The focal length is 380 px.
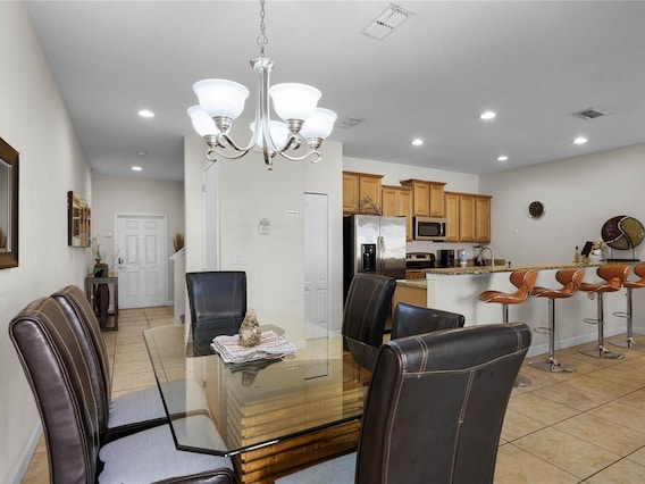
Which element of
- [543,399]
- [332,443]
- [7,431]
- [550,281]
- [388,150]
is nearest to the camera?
[332,443]

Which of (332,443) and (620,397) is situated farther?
(620,397)

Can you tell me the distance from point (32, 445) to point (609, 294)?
6204mm

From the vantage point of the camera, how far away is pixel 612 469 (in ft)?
6.77

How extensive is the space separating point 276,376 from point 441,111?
332 centimetres

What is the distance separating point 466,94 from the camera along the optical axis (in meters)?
3.47

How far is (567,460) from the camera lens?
7.09ft

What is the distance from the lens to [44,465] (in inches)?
89.2

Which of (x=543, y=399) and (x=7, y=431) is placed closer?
(x=7, y=431)

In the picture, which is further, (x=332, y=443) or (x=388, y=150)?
(x=388, y=150)

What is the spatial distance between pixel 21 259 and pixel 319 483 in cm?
202

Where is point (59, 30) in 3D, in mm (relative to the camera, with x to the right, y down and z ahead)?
(-1685, -1360, 2505)

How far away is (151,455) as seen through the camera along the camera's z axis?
4.46ft

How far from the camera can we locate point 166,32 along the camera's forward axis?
250 centimetres

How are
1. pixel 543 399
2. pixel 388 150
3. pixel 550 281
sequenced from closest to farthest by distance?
pixel 543 399 < pixel 550 281 < pixel 388 150

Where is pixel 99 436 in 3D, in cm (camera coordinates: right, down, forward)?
(-86, 75, 150)

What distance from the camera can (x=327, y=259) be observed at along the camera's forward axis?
17.1ft

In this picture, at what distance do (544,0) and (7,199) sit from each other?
301 cm

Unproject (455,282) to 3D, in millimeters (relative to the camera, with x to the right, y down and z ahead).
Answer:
(1268, 383, 3561)

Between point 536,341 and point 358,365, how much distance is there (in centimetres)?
323

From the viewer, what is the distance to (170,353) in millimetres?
2124

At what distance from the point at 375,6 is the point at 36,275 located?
269cm

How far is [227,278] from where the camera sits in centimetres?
311
